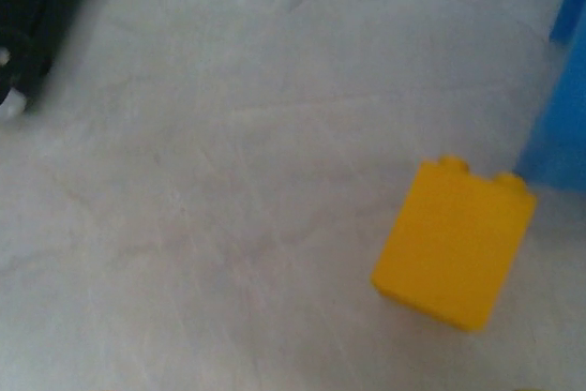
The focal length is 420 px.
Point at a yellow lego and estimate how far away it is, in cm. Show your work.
Pixel: (453, 244)
Edges: (422, 311), (481, 177)
Apparent size = √((481 − 422)² + (311 − 177)²) = 146 px
Physical size ≈ 3.9 cm
Depth = focal length × physical size ÷ apparent size = 420 × 3.9 ÷ 146 = 11.2 cm
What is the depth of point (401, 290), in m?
0.113
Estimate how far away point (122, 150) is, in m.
0.188
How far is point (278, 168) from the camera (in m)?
0.165
